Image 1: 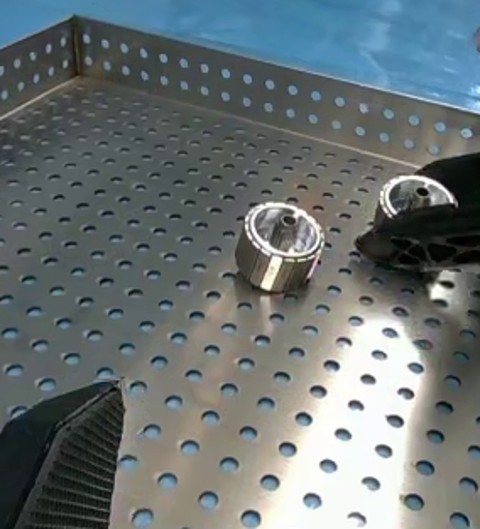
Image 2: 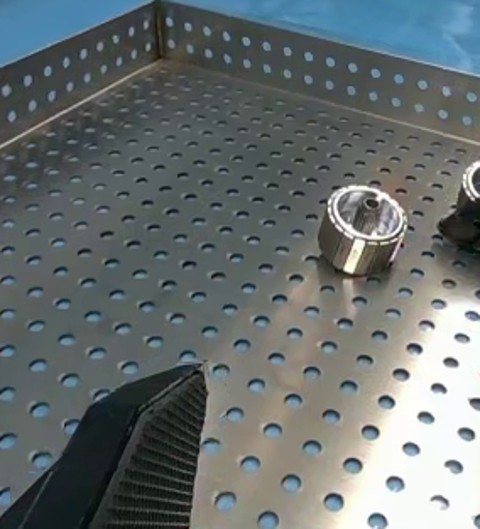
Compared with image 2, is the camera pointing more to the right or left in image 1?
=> Right.
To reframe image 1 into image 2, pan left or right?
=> Left.
